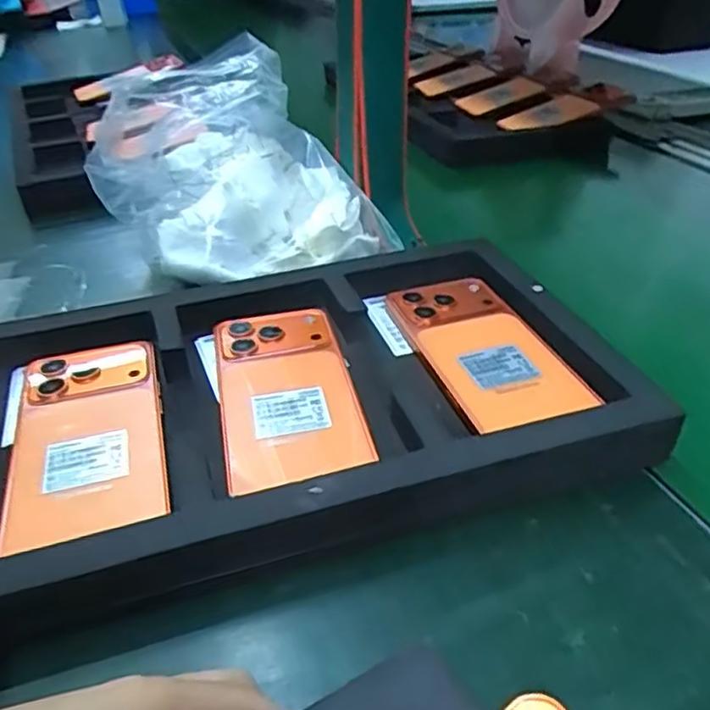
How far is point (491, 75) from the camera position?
98.1 centimetres

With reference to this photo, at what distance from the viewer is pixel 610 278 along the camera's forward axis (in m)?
1.823

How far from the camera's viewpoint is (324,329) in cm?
41.9

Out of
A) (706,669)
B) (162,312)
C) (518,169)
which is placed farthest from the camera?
(518,169)

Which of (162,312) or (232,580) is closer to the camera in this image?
(232,580)

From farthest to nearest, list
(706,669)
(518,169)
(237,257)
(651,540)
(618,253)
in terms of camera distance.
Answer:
(618,253), (518,169), (237,257), (651,540), (706,669)

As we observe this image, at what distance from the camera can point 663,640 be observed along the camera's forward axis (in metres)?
0.267

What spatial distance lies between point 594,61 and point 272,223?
920mm

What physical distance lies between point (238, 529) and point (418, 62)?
1033 millimetres

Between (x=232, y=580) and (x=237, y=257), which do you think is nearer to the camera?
(x=232, y=580)

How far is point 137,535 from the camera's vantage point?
0.913ft

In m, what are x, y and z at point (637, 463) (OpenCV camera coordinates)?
(0.147, 0.056, 0.345)

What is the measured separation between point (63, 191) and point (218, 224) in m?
0.278

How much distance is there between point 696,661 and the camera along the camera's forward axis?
0.853 feet

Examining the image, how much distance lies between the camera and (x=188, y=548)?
0.274 metres

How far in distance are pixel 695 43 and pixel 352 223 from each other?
3.434ft

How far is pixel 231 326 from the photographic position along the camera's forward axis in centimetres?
43.1

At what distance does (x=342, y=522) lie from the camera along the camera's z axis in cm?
29.4

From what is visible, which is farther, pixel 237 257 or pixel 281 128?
pixel 281 128

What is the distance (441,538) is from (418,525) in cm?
1.2

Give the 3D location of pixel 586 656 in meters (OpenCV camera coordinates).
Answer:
(0.092, 0.120, 0.264)

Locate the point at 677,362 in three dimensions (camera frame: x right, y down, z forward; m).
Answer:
(0.916, 0.020, 1.877)

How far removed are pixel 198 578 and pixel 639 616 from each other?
18.7 centimetres
